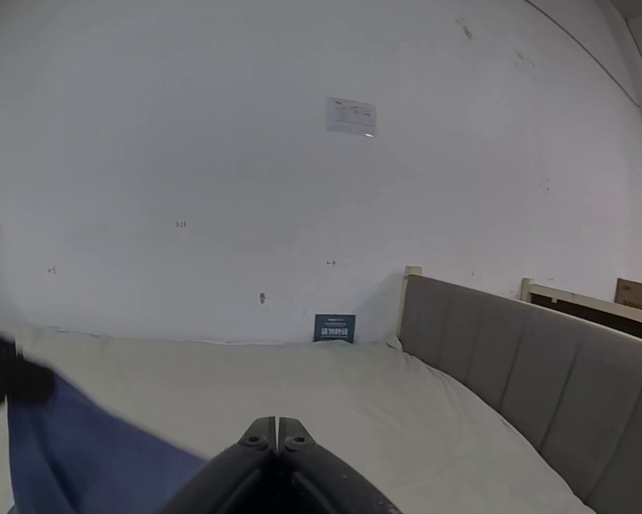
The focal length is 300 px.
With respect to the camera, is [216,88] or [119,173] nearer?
[119,173]

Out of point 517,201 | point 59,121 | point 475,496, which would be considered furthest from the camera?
point 517,201

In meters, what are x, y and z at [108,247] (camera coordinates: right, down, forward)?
(-0.864, -0.062, 1.004)

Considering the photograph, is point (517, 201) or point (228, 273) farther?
point (517, 201)

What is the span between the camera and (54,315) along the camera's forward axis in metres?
0.941

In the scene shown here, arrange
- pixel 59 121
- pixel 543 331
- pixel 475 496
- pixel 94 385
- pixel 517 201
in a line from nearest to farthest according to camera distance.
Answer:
pixel 475 496 < pixel 543 331 < pixel 94 385 < pixel 59 121 < pixel 517 201

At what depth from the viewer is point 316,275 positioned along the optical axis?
3.944 ft

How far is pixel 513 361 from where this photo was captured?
0.571 metres

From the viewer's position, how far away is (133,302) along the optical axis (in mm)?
1034

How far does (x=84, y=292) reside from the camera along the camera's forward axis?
3.215ft

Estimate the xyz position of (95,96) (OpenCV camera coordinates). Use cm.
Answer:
(-96.8, -77.1, 94.6)

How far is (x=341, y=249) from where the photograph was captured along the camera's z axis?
1.221m

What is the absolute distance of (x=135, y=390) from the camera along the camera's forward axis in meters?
0.597

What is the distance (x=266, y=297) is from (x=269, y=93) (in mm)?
860

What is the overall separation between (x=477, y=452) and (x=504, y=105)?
1759 mm

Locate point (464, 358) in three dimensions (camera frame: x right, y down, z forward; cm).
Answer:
(41.6, 27.6, 75.2)

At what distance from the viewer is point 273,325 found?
116.9 centimetres

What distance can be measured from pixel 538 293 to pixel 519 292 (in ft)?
0.408

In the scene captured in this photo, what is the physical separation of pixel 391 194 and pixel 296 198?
414 mm

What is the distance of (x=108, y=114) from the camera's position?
3.181 feet

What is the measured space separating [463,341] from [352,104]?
3.397 ft

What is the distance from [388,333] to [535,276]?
1.045 m

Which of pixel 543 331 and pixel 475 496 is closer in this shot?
pixel 475 496
